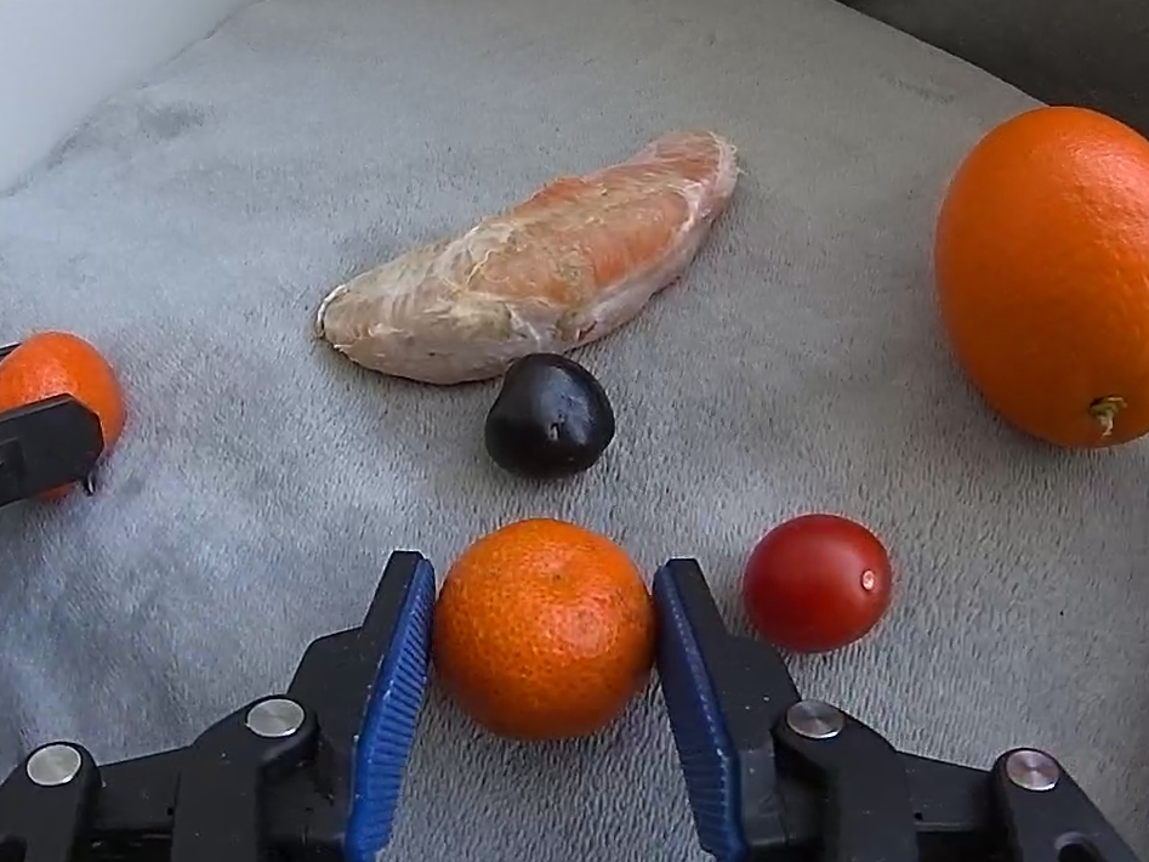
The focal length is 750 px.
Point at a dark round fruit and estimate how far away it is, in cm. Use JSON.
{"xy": [553, 424], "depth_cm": 13.7}
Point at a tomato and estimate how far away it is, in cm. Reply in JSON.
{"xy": [817, 583], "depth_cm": 11.0}
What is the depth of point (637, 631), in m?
0.108
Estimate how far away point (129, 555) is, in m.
0.141
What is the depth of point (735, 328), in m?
0.160
